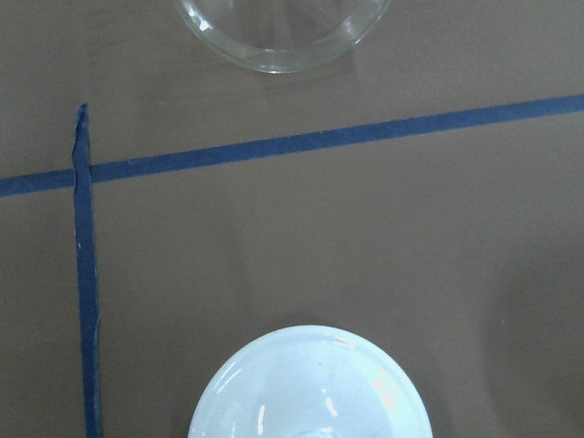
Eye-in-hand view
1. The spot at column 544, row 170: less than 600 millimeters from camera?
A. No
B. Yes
B
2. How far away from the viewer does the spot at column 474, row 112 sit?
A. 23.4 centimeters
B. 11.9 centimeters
A
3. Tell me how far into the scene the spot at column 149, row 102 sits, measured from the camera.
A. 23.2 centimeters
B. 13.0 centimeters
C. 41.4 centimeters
A
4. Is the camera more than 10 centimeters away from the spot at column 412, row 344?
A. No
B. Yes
B
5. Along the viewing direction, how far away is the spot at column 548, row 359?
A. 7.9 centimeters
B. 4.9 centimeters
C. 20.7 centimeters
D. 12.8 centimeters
C
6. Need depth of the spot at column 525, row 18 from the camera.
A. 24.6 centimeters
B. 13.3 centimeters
A
